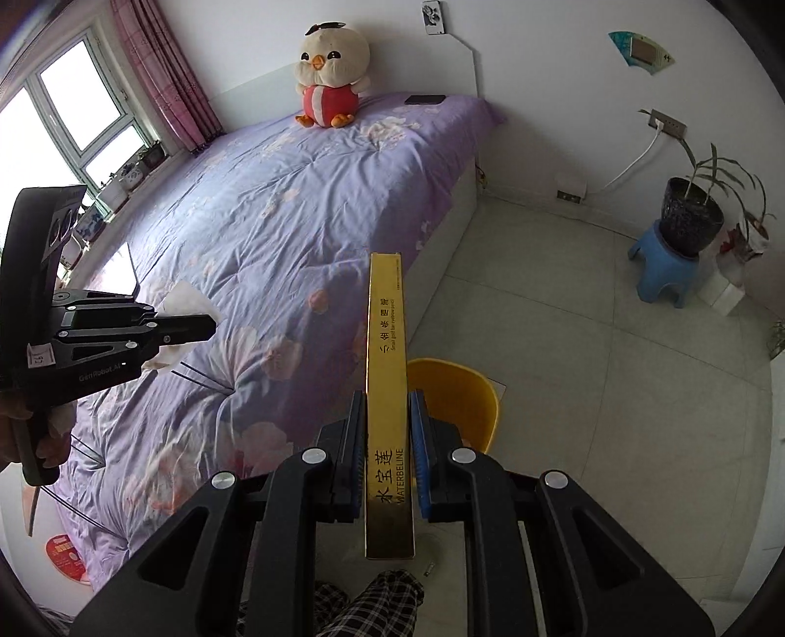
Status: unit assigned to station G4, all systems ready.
(1) Tell me the width of the long gold box at (386, 353) in the real world.
Solution: 0.016 metres.
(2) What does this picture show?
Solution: It shows two black grippers at work in a bedroom with a purple floral bed, potted plants and a tiled floor.
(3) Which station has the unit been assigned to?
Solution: The unit is assigned to station G4.
(4) How far back from the lens is the long gold box at (386, 353)?
Solution: 0.128 metres.
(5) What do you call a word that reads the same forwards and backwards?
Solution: A palindrome
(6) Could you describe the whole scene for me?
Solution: A bedroom is seen from above a gripper that is holding a long, narrow gold box, with a yellow bin behind it. A bed with purple floral bedding stands by a window, with a plush bird sitting on it. On the right, a potted plant rests on a blue stool on the pale tiled floor, and another handheld gripper reaches in from the left holding something white.
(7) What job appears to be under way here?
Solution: Someone seems to be using handheld grippers to pick up items, perhaps to tidy the bedroom.
